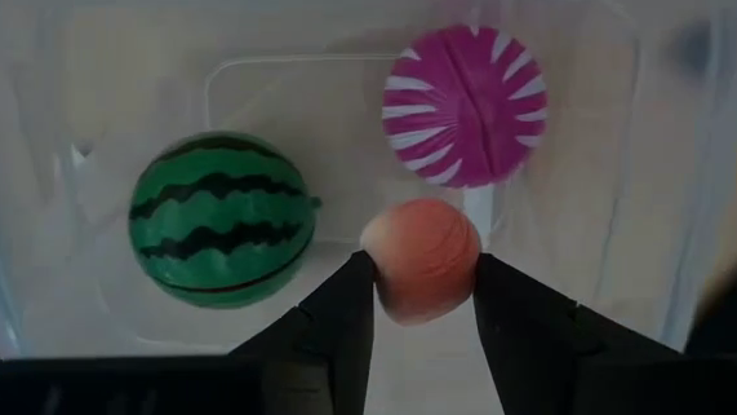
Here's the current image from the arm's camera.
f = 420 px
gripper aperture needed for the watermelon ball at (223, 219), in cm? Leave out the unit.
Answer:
5.2
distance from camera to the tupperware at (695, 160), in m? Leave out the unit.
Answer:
0.171
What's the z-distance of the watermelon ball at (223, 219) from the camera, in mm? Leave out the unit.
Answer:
117
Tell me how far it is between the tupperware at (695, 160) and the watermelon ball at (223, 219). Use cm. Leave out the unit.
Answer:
18.2
